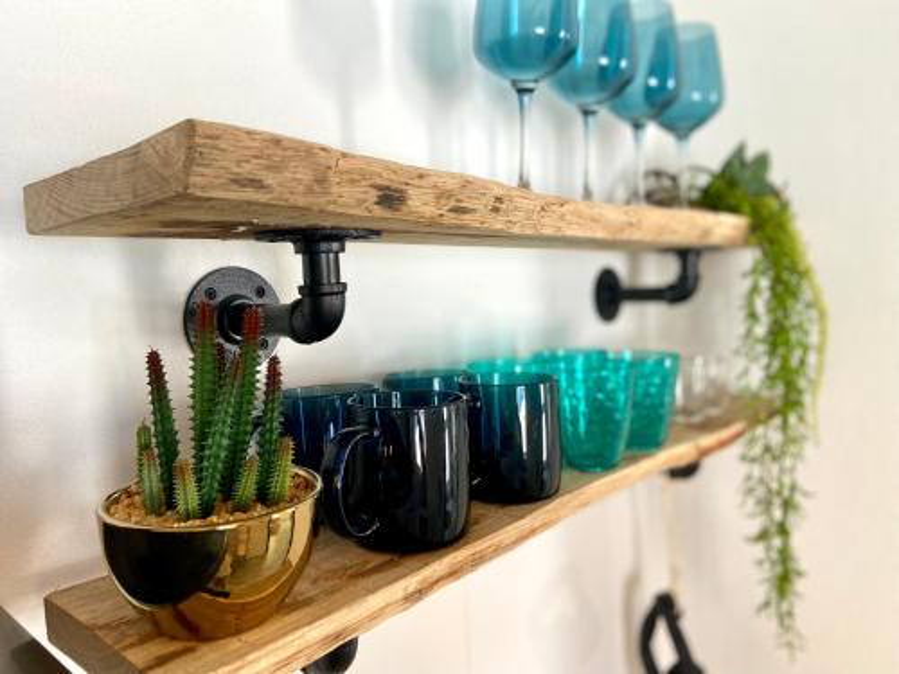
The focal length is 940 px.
**Question:** Is the blue glass mug near (400,471) small enough across to fit a 200 mm opening? True or false?
**Answer:** true

**Question:** i need the depth for the brass planter near (211,567)
Roughly is fine.
**Answer:** Roughly 480 mm.

**Question:** I wonder which is bigger, the textured glass tumbler near (592,405) or the teal wine glass near (694,90).
**Answer:** The teal wine glass, in real size.

